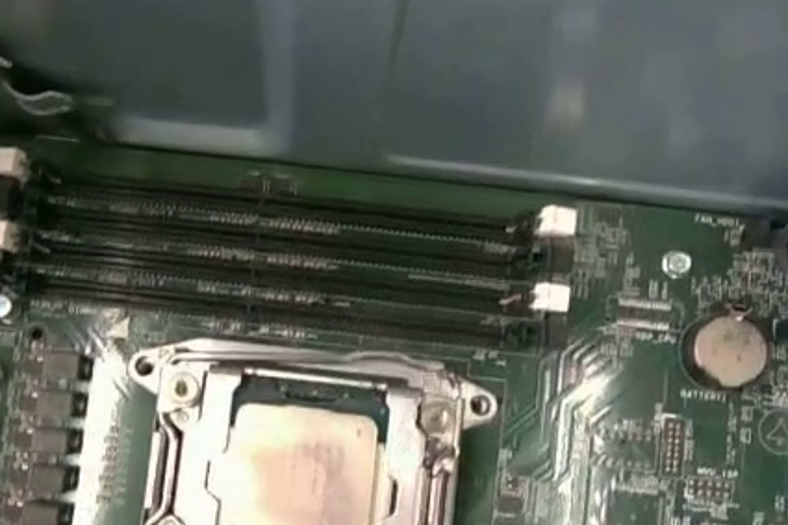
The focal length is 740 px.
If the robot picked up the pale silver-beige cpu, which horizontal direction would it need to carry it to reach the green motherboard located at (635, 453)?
right
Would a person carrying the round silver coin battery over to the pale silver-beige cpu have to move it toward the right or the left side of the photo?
left
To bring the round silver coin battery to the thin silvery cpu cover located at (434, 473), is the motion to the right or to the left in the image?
left
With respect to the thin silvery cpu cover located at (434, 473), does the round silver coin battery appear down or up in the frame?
up
